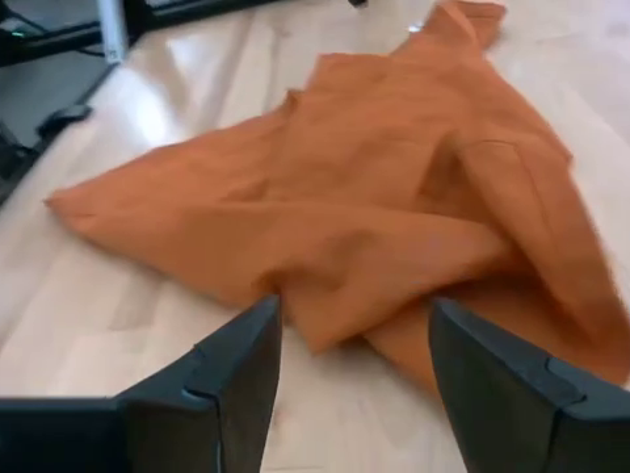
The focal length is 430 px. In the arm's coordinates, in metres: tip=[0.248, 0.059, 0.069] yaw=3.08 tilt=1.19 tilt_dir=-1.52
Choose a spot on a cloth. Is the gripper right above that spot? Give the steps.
Cloth: at (378, 197)
Spot straight below the gripper: (402, 436)
Gap right in the image ≈ 0.005 m (measured in the arm's xy plane; from this camera angle, the point appears left of the landing spot)
Gap up in the image ≈ 0.130 m
Image right, in the arm's axes = (cos(yaw), sin(yaw)) = (cos(3.08), sin(3.08)) = (-0.998, 0.062)
Image up, in the arm's axes = (-sin(yaw), cos(yaw)) = (-0.062, -0.998)
Move = gap right × image right + gap up × image up = 0.005 × (-0.998, 0.062) + 0.130 × (-0.062, -0.998) = (-0.013, -0.129) m
Target = tip + move = (0.248, 0.059) + (-0.013, -0.129) = (0.235, -0.070) m
Length of the move = √((-0.013)² + (-0.129)²) = 0.130 m
Lined up (within 0.02 m)? 0.130 ≥ 0.02, so no
